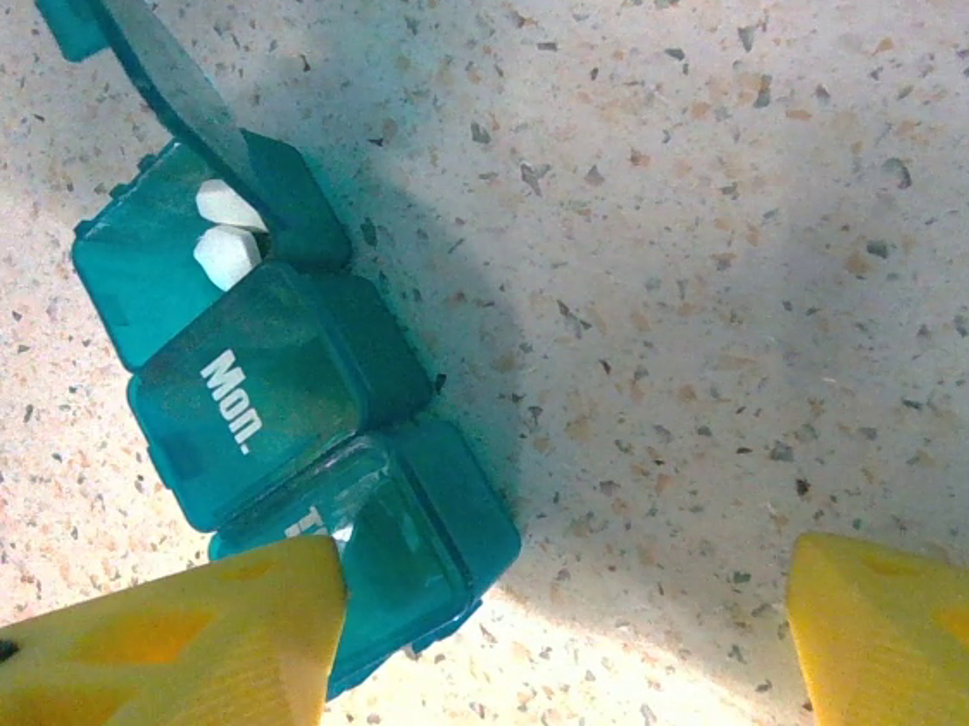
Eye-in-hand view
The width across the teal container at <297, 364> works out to 3 cm.
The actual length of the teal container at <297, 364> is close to 4 cm.
